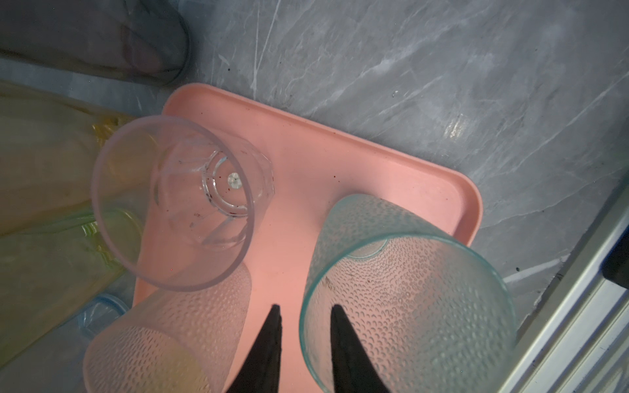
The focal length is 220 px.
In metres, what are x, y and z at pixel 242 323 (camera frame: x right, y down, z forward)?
(-0.050, 0.095, 0.171)

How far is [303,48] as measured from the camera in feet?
0.57

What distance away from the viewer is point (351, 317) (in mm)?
136

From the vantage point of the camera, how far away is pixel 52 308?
0.452 ft

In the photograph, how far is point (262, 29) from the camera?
0.572ft

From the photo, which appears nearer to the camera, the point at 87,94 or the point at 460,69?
the point at 460,69

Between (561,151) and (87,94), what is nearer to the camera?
(561,151)

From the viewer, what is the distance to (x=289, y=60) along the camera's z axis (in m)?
0.18

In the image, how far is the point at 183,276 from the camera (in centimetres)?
12.2

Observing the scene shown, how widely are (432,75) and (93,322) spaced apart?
0.40 metres

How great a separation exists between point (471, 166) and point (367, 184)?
0.281 ft

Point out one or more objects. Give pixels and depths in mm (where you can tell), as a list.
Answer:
- dimpled clear tumbler (170, 340)
- dimpled teal-rimmed tumbler (409, 306)
- smooth clear glass (174, 204)
- pink tray (340, 163): 186 mm

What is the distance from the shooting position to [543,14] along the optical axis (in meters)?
0.16

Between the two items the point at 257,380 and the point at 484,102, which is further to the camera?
the point at 484,102

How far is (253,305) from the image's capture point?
0.721ft

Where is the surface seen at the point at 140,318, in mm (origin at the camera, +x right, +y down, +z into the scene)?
(-89, 63, 117)

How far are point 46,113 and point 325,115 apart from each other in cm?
16.8

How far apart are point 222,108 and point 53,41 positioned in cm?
9.7
